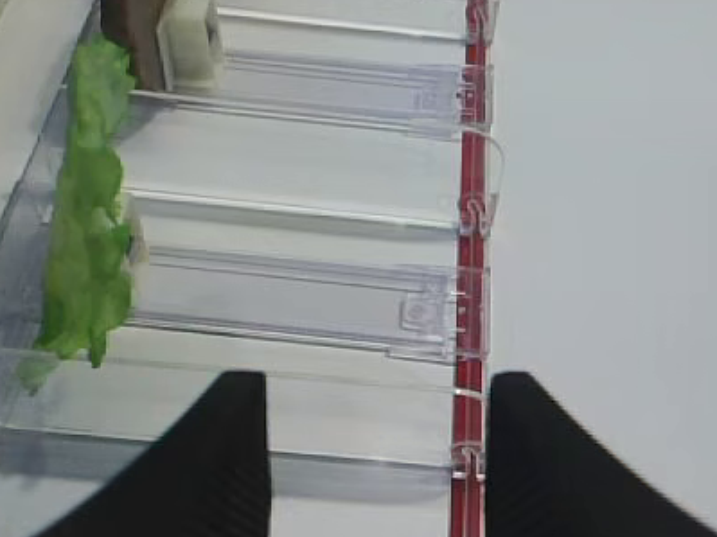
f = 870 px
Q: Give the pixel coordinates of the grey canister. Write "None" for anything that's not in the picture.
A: None
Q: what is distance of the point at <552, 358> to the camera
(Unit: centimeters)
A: 33 centimeters
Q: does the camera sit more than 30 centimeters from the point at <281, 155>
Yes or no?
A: yes
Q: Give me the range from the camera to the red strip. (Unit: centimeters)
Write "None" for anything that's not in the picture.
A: 37 centimeters
